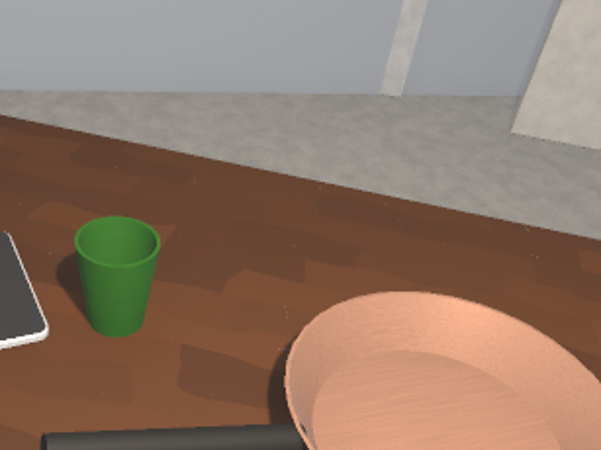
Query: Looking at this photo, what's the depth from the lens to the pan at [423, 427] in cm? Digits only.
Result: 58
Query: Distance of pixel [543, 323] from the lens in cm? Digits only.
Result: 72
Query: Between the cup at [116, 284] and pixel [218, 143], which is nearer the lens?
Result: cup at [116, 284]
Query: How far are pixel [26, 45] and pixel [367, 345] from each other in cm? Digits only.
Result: 224
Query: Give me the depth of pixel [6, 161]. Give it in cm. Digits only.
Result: 79
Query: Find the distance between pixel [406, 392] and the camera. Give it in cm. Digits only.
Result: 61
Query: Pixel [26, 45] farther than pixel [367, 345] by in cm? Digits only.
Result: 190
